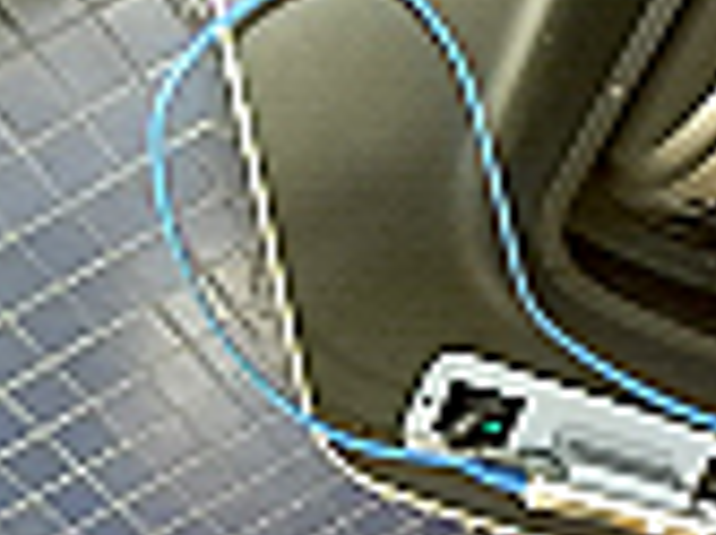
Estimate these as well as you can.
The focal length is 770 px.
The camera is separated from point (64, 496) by 29 in.
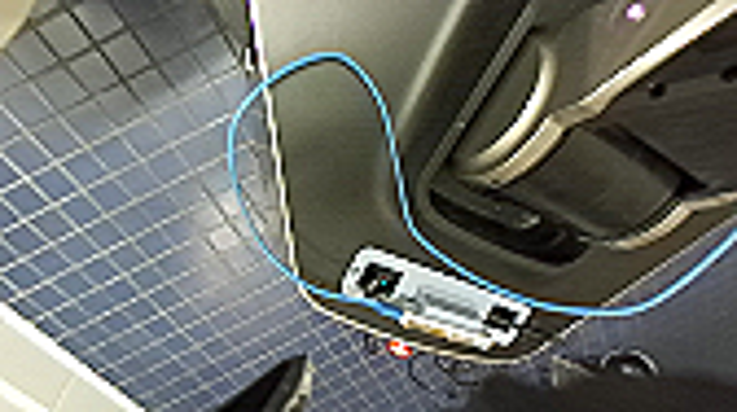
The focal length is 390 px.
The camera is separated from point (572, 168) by 11 in.
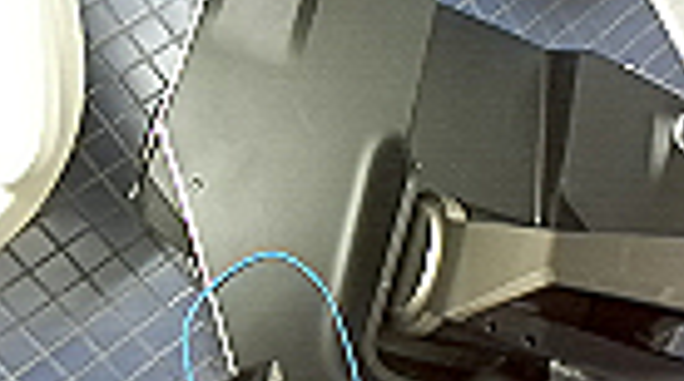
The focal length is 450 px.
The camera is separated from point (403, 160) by 17 in.
